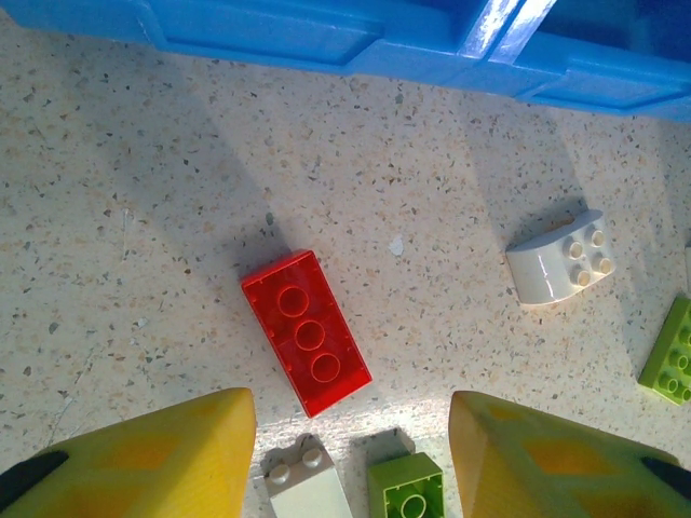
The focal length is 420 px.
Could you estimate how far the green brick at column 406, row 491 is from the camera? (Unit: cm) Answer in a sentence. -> Seen from the camera, the green brick at column 406, row 491 lies at a depth of 19.7 cm.
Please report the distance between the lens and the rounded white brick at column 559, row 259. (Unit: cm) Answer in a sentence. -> Looking through the camera, the rounded white brick at column 559, row 259 is about 21.5 cm away.
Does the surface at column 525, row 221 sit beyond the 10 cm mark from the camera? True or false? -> true
